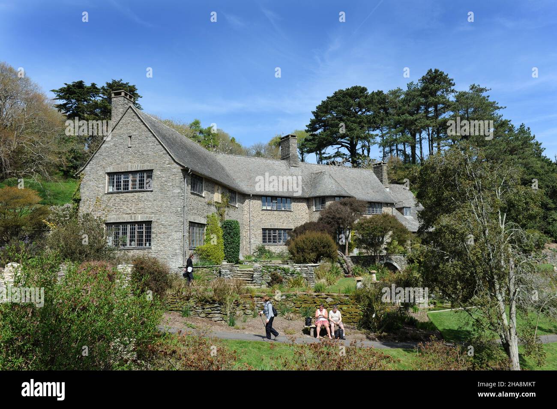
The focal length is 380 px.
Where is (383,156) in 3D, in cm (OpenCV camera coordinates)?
(1737, -796, 6219)

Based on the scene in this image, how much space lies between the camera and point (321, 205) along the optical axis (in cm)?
3531

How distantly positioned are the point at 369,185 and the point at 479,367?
30.0 meters

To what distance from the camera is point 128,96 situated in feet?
87.0

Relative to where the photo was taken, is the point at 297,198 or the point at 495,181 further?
the point at 297,198

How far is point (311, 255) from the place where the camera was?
24.9m

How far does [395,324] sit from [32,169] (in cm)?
3579

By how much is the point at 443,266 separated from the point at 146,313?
979 cm

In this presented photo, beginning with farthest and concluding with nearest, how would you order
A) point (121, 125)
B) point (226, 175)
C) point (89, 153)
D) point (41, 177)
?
1. point (89, 153)
2. point (41, 177)
3. point (226, 175)
4. point (121, 125)

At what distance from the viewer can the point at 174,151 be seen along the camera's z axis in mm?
24547

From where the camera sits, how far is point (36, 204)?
34.6 m

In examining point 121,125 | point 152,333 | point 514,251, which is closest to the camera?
point 152,333

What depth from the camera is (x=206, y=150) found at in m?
33.8

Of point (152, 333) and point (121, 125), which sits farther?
point (121, 125)

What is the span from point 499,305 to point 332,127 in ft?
154

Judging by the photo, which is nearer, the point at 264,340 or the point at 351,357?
the point at 351,357

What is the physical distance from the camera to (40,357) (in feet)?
20.0

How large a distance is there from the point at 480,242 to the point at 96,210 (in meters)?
22.0

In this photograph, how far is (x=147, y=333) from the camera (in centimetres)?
777

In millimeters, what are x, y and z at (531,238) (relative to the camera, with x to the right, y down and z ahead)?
(9013, 1219, 13336)

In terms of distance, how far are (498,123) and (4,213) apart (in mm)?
60498

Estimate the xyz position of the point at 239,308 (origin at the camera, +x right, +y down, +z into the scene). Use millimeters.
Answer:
(-1782, 4733, 17047)

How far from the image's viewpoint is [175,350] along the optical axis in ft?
27.2
